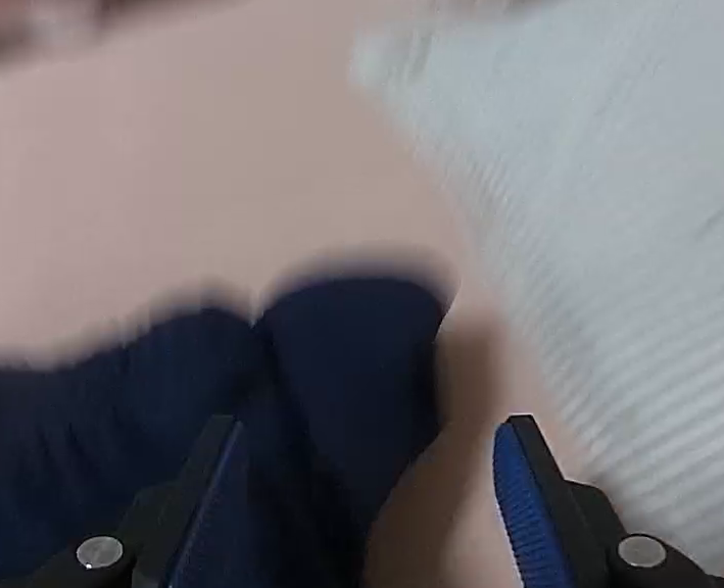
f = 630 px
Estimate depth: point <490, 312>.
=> 207 mm
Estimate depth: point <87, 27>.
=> 417 mm
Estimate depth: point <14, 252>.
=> 287 mm
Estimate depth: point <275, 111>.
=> 303 mm
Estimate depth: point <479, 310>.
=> 208 mm
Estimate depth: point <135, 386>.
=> 169 mm
